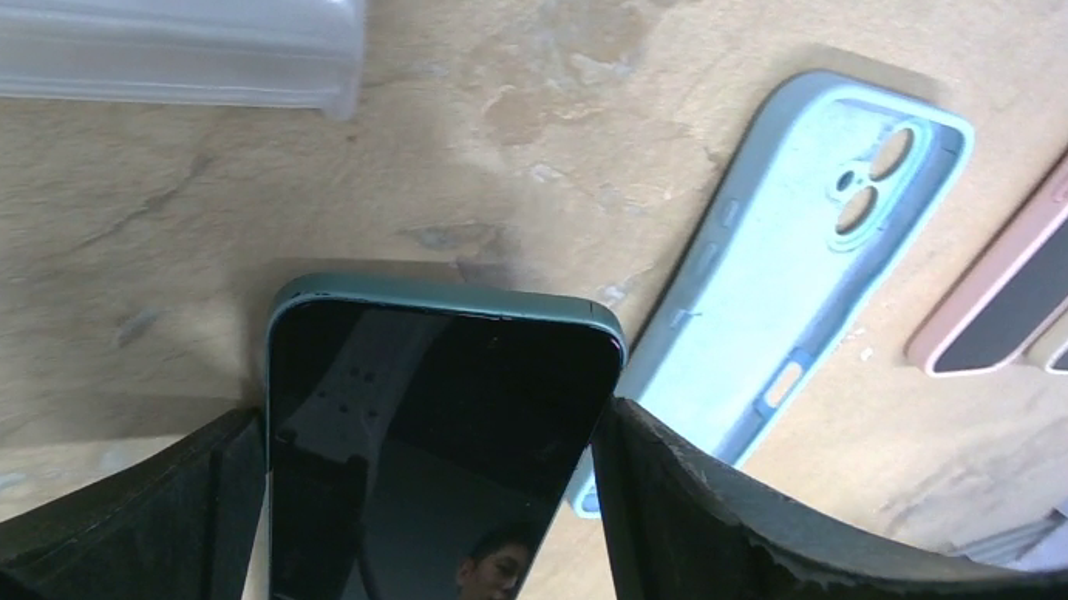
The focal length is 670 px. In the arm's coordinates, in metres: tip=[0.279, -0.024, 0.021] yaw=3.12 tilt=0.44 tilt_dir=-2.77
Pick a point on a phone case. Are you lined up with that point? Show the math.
Phone case: at (779, 274)
Spot straight below the gripper: (434, 415)
Gap right in the picture ≈ 0.118 m
Gap up in the picture ≈ -0.004 m
Picture right, in the arm's axes = (cos(yaw), sin(yaw)) = (cos(3.12), sin(3.12)) = (-1.000, 0.022)
Picture up, in the arm's axes = (-sin(yaw), cos(yaw)) = (-0.022, -1.000)
Move = gap right · picture right + gap up · picture up = 0.118 · (-1.000, 0.022) + (-0.004) · (-0.022, -1.000) = (-0.118, 0.007) m
New position = tip + move = (0.279, -0.024) + (-0.118, 0.007) = (0.161, -0.017) m
Length of the move = √((-0.118)² + 0.007²) = 0.118 m
Lined up (within 0.02 m)? 0.118 ≥ 0.02, so no
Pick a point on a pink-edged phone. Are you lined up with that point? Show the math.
Pink-edged phone: at (1048, 257)
Spot straight below the gripper: (434, 415)
Gap right in the picture ≈ 0.249 m
Gap up in the picture ≈ -0.026 m (measured in the arm's xy plane; from this camera angle, the point appears above the landing spot)
Picture right, in the arm's axes = (cos(yaw), sin(yaw)) = (cos(3.12), sin(3.12)) = (-1.000, 0.022)
Picture up, in the arm's axes = (-sin(yaw), cos(yaw)) = (-0.022, -1.000)
Move = gap right · picture right + gap up · picture up = 0.249 · (-1.000, 0.022) + (-0.026) · (-0.022, -1.000) = (-0.248, 0.031) m
New position = tip + move = (0.279, -0.024) + (-0.248, 0.031) = (0.031, 0.007) m
Length of the move = √((-0.248)² + 0.031²) = 0.250 m
Lined up (within 0.02 m)? 0.250 ≥ 0.02, so no
